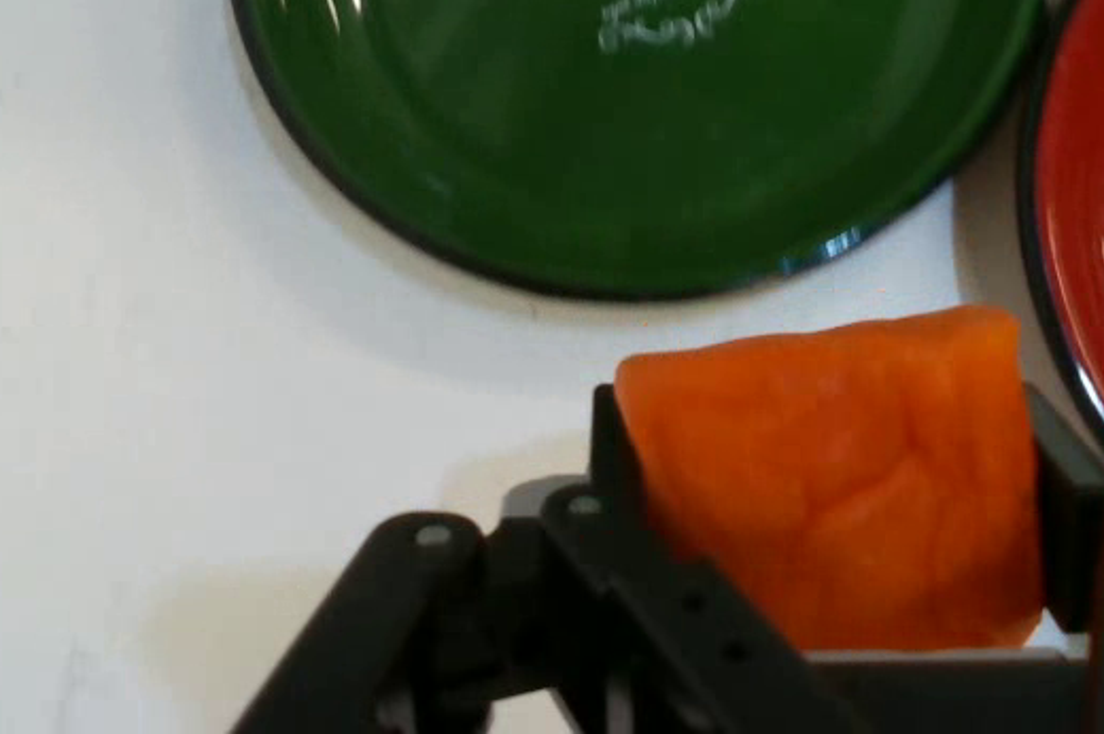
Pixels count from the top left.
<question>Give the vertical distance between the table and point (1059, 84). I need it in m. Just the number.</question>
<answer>0.033</answer>
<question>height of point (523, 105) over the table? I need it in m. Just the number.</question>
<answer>0.000</answer>
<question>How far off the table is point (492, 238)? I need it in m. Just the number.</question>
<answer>0.018</answer>
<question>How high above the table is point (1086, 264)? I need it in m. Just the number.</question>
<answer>0.020</answer>
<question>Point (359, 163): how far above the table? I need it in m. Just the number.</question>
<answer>0.023</answer>
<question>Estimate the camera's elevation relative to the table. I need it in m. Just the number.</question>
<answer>0.347</answer>
